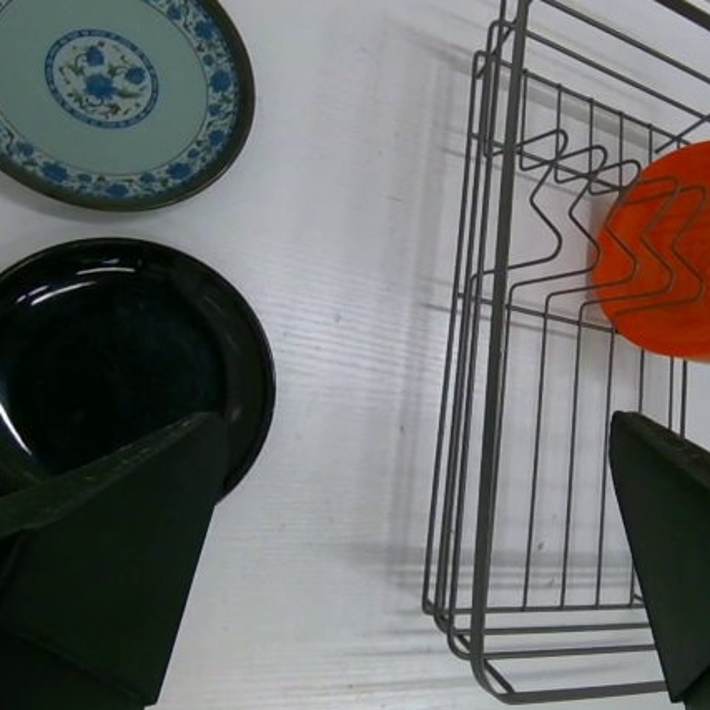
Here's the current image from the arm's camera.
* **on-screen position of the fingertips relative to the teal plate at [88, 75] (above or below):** below
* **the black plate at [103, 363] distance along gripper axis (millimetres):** 122
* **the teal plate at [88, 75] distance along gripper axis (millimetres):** 246
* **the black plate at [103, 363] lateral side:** left
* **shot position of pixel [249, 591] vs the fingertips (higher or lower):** lower
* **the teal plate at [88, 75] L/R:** left
